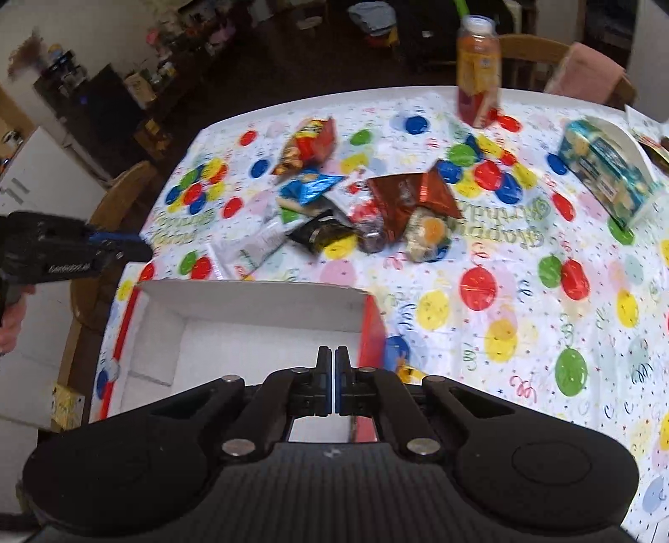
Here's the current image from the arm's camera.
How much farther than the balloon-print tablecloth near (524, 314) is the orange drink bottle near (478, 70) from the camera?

about 49 millimetres

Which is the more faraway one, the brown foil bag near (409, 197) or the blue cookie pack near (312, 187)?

the blue cookie pack

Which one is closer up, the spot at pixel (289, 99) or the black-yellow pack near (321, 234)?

the black-yellow pack near (321, 234)

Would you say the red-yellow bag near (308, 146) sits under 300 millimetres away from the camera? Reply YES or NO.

NO

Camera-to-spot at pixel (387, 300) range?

about 349 millimetres

